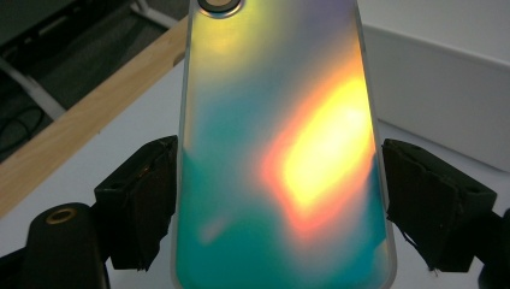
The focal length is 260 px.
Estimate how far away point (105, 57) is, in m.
1.449
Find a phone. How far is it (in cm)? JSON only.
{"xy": [284, 226], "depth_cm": 8.4}
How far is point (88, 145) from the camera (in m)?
0.281
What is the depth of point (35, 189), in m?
0.260
